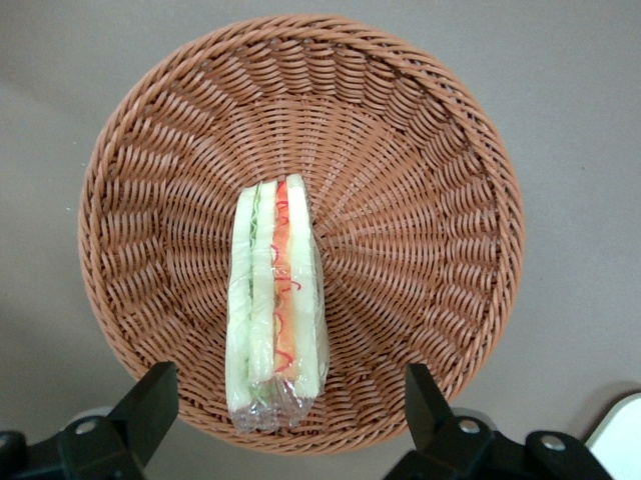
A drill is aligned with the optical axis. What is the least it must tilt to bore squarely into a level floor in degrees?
8
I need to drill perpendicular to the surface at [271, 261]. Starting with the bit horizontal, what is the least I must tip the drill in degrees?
46
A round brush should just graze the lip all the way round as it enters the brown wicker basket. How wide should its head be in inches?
10.7
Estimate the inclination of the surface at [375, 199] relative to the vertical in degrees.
85
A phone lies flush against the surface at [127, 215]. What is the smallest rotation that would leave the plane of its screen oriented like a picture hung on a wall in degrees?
32
